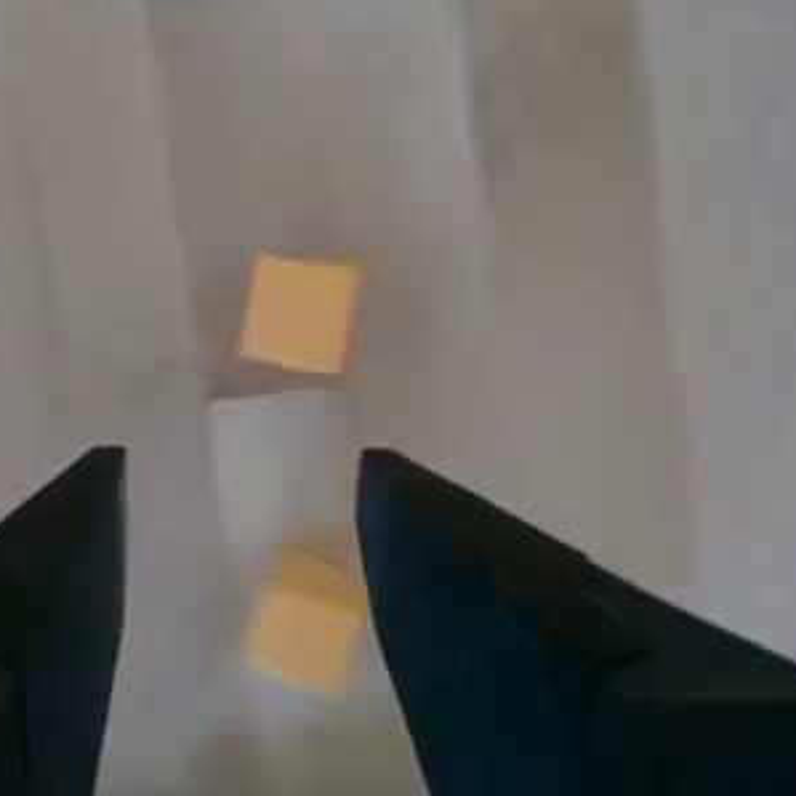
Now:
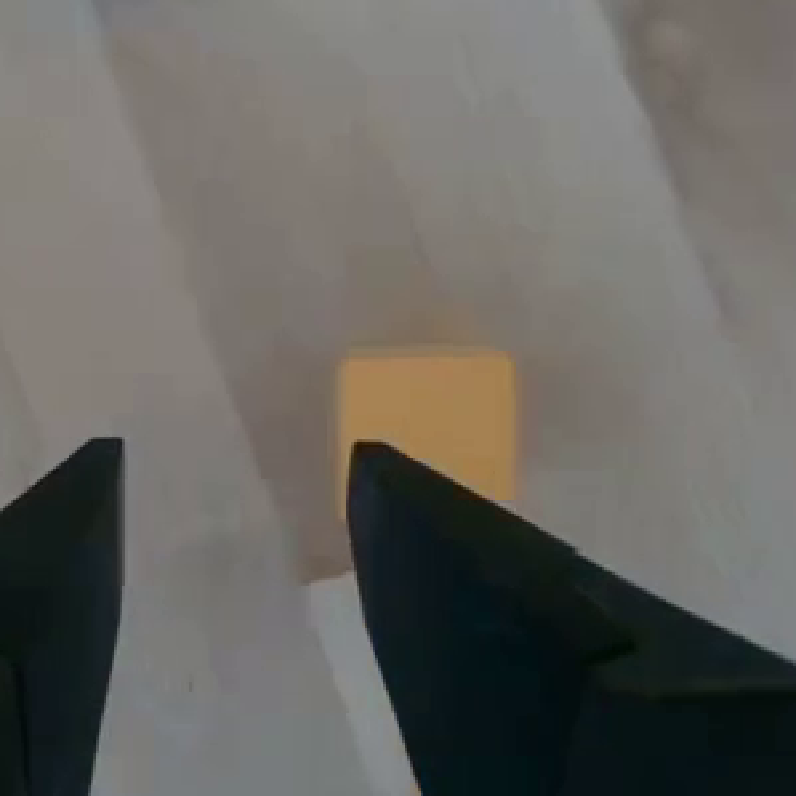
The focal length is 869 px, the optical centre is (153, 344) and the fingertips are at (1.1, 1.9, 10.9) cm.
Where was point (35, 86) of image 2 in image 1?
[96, 39]
